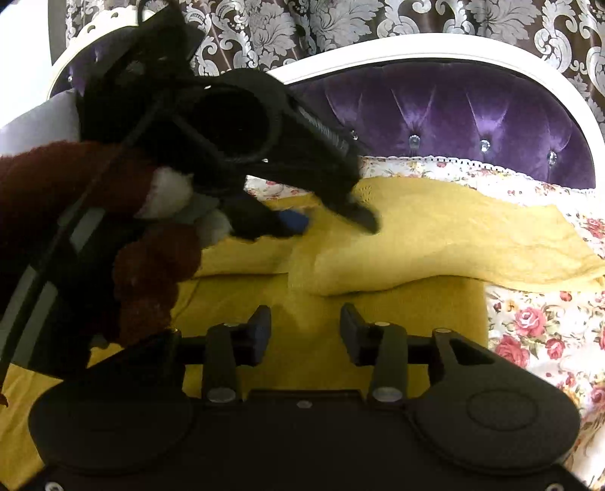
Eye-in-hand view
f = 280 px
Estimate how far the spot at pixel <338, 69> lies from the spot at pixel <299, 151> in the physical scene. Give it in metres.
It comes to 0.333 m.
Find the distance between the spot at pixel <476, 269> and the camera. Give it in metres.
I'd estimate 0.158 m.
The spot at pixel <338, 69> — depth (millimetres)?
About 350 mm.
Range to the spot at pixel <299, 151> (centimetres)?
It's about 10.9 cm away.
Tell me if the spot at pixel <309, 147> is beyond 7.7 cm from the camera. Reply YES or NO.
YES.
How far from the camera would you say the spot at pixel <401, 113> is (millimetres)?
The camera is 316 mm from the spot at pixel <401, 113>.
